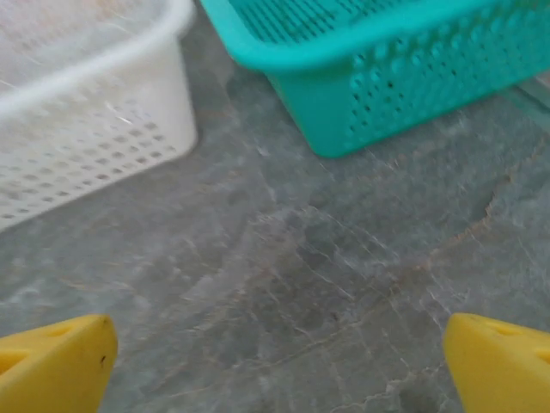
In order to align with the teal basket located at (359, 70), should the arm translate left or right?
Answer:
Right
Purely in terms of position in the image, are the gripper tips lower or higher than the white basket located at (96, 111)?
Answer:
Lower
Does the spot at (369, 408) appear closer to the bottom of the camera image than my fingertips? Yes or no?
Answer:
Yes
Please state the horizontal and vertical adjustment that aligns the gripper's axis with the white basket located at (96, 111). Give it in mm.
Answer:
101 millimeters left; 38 millimeters up
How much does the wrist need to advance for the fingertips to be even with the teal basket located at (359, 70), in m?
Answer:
0.100 meters
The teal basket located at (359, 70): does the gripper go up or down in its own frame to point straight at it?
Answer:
Up
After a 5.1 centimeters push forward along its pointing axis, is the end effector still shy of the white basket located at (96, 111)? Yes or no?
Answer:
Yes
